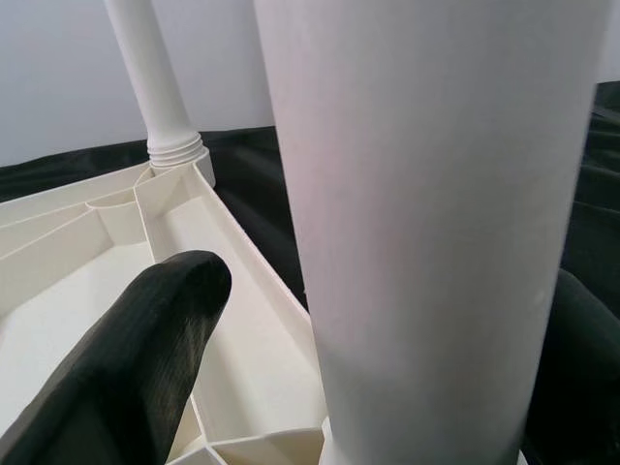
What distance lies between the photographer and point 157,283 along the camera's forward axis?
0.073 meters

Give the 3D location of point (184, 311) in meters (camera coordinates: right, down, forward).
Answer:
(-0.023, 0.015, 0.072)

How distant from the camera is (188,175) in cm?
37.8

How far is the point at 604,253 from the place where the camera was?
244mm

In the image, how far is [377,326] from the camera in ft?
0.188

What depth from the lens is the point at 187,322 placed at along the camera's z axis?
0.072m

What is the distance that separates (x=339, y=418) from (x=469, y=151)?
5.2 centimetres

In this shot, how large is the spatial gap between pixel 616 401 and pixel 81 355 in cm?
7.8

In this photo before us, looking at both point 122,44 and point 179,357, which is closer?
point 179,357

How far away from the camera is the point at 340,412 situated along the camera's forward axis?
0.229 feet

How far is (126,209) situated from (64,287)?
0.075 meters

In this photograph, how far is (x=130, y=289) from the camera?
0.075 m

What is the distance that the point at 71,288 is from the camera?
0.947 ft

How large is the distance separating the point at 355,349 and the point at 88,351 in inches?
1.60

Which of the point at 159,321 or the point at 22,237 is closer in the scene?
the point at 159,321

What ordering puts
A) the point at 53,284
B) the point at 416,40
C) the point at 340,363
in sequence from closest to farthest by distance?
the point at 416,40 → the point at 340,363 → the point at 53,284

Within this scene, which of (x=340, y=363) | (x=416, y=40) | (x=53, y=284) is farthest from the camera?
(x=53, y=284)

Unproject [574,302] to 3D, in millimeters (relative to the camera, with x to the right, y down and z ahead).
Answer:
(44, 12, 64)

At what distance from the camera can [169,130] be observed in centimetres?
36.2

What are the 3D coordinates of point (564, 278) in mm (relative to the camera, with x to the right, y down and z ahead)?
(45, 9, 69)

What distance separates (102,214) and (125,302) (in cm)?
29.2

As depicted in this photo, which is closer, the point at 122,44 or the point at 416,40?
the point at 416,40

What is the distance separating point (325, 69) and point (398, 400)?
0.049 m
